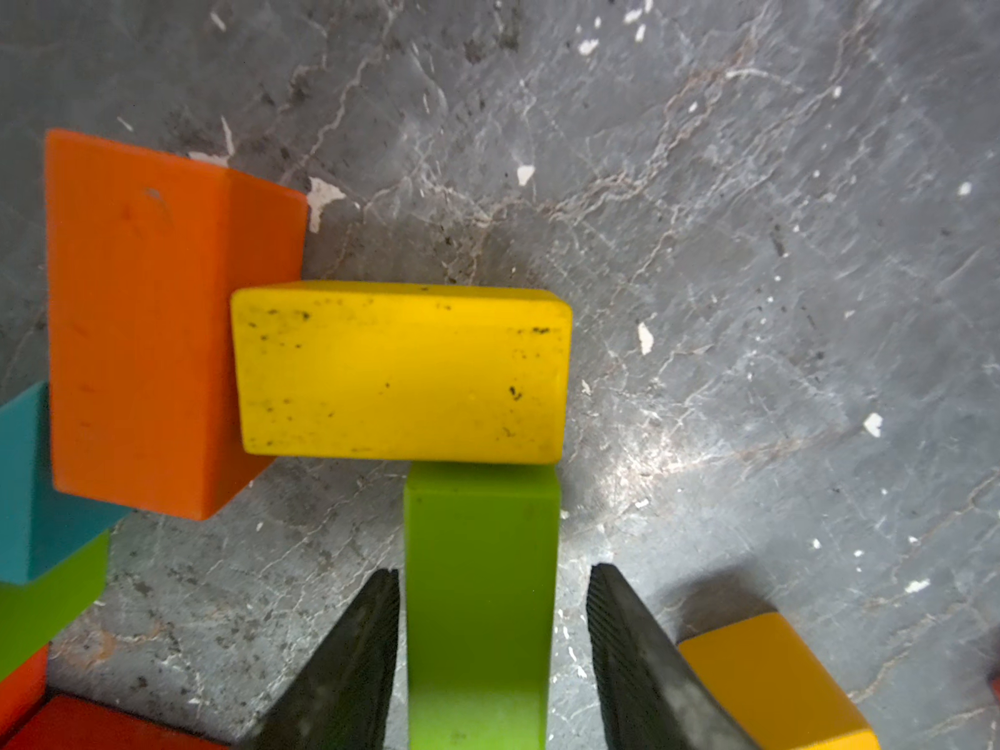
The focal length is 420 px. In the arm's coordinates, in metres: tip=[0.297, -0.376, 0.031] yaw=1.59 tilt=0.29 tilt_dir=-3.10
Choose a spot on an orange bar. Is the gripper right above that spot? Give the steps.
Orange bar: at (133, 326)
Where the gripper would land: (494, 556)
Gap right in the image ≈ -0.058 m
Gap up in the image ≈ 0.060 m
Image right, in the arm's axes = (cos(yaw), sin(yaw)) = (cos(1.59), sin(1.59)) = (-0.019, 1.000)
Image up, in the arm's axes = (-sin(yaw), cos(yaw)) = (-1.000, -0.019)
Move = gap right * image right + gap up * image up = -0.058 * (-0.019, 1.000) + 0.060 * (-1.000, -0.019) = (-0.059, -0.059) m
Target = tip + move = (0.297, -0.376) + (-0.059, -0.059) = (0.238, -0.435) m
Distance to move = sqrt((-0.059)^2 + (-0.059)^2) = 0.083 m
Lined up (within 0.02 m)? 0.083 >= 0.02, so no
